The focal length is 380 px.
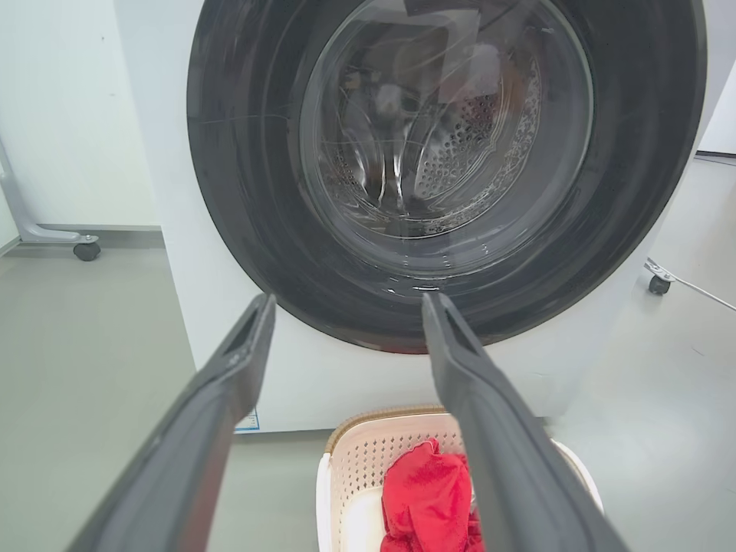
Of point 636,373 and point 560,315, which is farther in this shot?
point 636,373

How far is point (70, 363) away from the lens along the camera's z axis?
0.694 metres

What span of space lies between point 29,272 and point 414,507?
3.698 ft

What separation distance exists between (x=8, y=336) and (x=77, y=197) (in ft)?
1.533

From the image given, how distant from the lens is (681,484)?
616 mm

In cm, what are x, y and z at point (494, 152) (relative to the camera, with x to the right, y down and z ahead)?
(13.8, -13.6, 42.4)

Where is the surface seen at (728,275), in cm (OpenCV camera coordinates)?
(126.9, -0.2, 133.4)

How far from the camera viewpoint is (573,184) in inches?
16.48

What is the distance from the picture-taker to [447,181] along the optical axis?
1.434ft

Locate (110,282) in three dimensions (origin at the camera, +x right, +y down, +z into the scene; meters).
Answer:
(-0.675, 0.016, 0.936)

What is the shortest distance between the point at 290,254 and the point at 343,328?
10.8 centimetres

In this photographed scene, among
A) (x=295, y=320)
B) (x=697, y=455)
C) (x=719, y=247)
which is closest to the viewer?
(x=295, y=320)

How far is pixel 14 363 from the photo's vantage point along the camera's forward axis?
669 millimetres

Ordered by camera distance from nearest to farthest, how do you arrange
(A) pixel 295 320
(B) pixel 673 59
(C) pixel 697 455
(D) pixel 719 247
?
(B) pixel 673 59 < (A) pixel 295 320 < (C) pixel 697 455 < (D) pixel 719 247

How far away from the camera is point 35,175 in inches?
38.44

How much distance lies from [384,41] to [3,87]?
1079 mm

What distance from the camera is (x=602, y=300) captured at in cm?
51.0

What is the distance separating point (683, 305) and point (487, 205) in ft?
3.473

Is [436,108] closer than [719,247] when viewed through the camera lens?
Yes

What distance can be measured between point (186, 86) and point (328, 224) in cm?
18.3

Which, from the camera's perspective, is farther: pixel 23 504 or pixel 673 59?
pixel 23 504

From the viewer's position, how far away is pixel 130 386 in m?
0.663

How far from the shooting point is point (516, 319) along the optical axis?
470 mm
